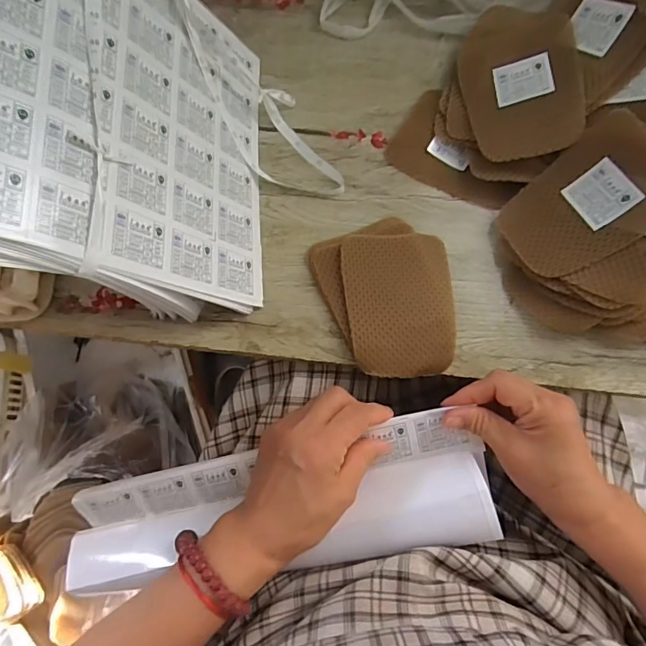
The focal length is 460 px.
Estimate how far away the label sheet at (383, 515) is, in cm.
35.9
